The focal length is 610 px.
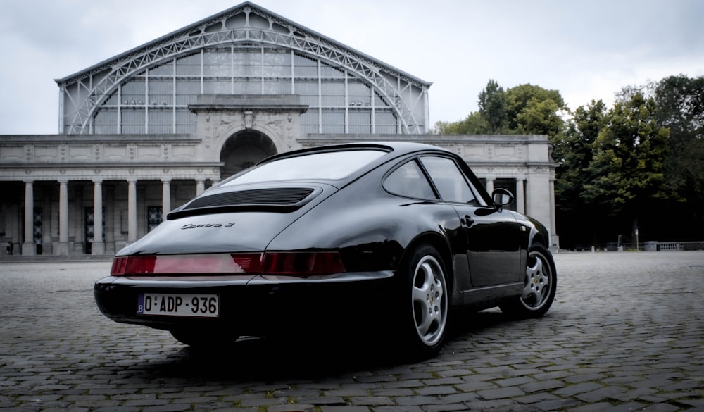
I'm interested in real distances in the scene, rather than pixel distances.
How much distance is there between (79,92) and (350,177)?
6247 centimetres

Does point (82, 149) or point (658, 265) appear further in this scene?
point (82, 149)

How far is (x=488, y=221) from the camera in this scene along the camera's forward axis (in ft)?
17.5

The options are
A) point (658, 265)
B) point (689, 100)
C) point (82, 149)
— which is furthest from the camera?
point (689, 100)

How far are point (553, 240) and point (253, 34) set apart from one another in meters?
34.6

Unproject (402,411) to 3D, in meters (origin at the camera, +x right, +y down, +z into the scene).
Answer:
(0.24, 0.99, 2.96)

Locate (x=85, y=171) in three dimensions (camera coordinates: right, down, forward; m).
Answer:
(-19.97, -2.59, 46.03)

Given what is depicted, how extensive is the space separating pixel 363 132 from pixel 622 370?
5526 cm

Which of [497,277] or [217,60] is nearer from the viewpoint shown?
[497,277]

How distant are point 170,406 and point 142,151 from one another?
45699mm

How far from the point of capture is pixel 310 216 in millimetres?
3750

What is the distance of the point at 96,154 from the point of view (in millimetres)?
46219

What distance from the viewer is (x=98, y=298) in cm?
411

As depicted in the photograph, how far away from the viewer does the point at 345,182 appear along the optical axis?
163 inches

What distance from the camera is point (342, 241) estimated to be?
3.63 m

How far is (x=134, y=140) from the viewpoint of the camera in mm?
46000

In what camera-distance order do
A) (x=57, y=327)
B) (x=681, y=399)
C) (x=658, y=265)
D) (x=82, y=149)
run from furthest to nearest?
(x=82, y=149) → (x=658, y=265) → (x=57, y=327) → (x=681, y=399)

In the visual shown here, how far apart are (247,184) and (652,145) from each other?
53.7 m

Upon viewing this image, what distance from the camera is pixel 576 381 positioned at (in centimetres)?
351

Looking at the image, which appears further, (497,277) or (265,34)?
(265,34)

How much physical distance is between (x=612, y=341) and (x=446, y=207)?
1728 millimetres

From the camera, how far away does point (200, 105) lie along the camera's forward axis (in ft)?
149

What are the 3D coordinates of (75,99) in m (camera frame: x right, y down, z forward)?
(-26.81, -10.31, 59.59)
